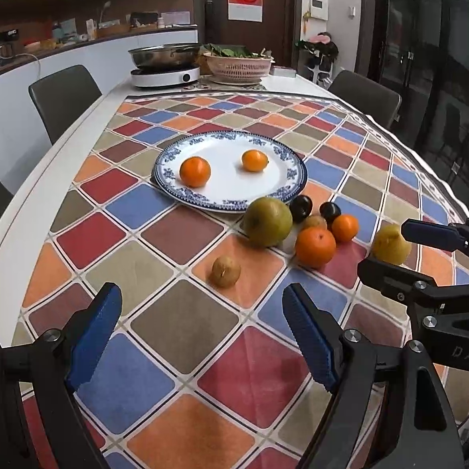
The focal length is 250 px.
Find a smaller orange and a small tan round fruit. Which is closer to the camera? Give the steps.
Smaller orange: pixel (194, 172), depth ~ 30.0 cm
Small tan round fruit: pixel (225, 270), depth ~ 20.5 cm
Depths: 20.5 < 30.0
Closer to the camera: small tan round fruit
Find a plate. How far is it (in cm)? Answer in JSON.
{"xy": [230, 190], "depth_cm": 31.1}
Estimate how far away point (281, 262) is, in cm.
23.4
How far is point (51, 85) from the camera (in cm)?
65.7
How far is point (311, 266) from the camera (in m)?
0.217
